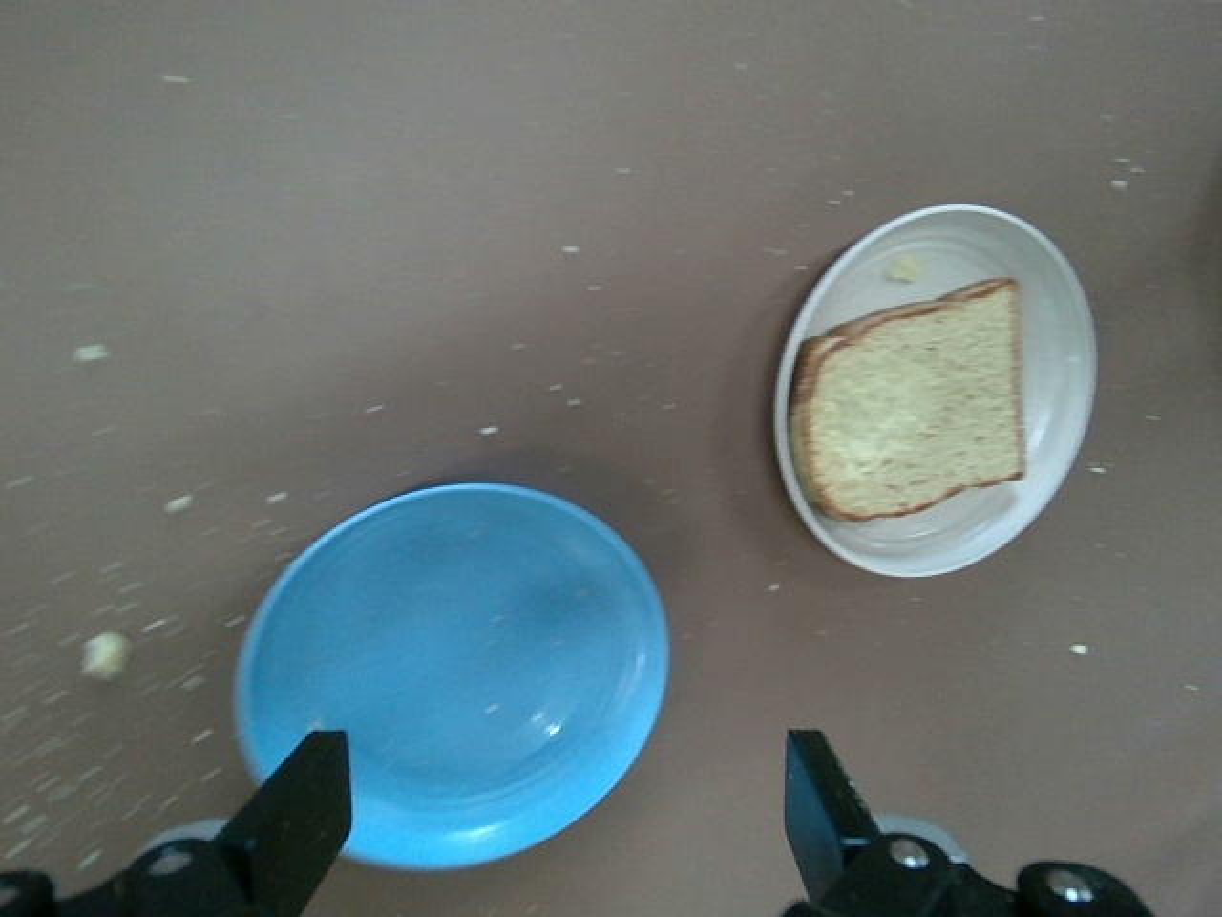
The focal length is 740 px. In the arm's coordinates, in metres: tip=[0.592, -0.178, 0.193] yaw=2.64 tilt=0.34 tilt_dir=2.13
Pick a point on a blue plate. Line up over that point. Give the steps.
Blue plate: pixel (472, 629)
Going straight down, the gripper lands at: (471, 507)
Error right in the picture: about -0.004 m
Error up in the picture: about -0.065 m
Picture right, in the arm's axes = (cos(yaw), sin(yaw)) = (cos(2.64), sin(2.64)) = (-0.877, 0.481)
Picture up, in the arm's axes = (-sin(yaw), cos(yaw)) = (-0.481, -0.877)
Move = error right * picture right + error up * picture up = -0.004 * (-0.877, 0.481) + (-0.065) * (-0.481, -0.877) = (0.035, 0.055) m
New position = tip + move = (0.592, -0.178) + (0.035, 0.055) = (0.627, -0.123) m
Length of the move = sqrt(0.035^2 + 0.055^2) = 0.065 m
Lined up already (within 0.02 m)? 0.065 >= 0.02, so no
